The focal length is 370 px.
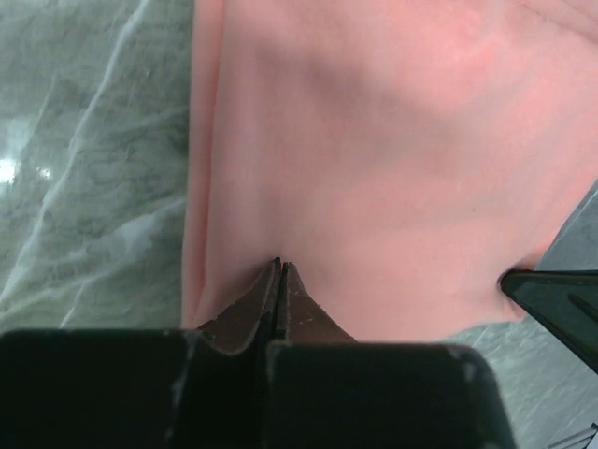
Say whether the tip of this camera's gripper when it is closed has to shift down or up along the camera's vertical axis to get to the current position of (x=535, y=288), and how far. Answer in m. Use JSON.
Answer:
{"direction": "down", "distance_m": 0.020}

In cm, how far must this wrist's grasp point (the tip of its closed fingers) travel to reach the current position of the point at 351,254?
3.5

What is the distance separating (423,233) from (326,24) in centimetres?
10.4

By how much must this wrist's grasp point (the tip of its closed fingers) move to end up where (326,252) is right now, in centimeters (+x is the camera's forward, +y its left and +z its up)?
(1.0, -1.8, 0.7)

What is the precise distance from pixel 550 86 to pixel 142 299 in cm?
20.6

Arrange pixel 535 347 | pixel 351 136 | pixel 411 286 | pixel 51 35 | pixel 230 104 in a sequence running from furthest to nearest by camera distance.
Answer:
pixel 535 347 > pixel 411 286 > pixel 351 136 > pixel 230 104 > pixel 51 35

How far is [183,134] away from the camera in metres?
0.120

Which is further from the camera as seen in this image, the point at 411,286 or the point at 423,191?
the point at 411,286

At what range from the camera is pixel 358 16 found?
4.83 inches

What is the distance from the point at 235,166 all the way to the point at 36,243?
6.7 cm

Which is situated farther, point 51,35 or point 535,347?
point 535,347

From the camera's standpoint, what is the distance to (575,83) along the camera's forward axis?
17.8 centimetres

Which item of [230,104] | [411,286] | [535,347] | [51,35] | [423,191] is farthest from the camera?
[535,347]

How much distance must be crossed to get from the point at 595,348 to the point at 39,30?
287mm

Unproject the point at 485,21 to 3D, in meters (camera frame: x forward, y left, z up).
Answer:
(0.143, -0.074, 0.082)

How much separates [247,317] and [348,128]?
0.276 ft

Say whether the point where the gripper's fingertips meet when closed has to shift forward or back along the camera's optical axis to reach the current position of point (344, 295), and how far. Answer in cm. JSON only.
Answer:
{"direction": "forward", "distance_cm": 2.4}

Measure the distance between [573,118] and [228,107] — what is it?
0.595ft

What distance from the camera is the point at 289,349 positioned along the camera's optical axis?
3.3 centimetres

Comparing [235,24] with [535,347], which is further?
[535,347]

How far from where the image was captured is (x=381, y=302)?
0.185 metres

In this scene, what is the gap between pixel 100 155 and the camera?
0.112 metres

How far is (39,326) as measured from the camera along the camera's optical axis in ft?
0.408

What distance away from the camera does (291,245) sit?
0.493 ft

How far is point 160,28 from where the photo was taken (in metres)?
0.105

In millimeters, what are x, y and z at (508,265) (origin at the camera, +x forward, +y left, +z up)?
(223, -130, -24)

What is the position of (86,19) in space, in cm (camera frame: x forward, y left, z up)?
(9.7, 5.7, 5.6)
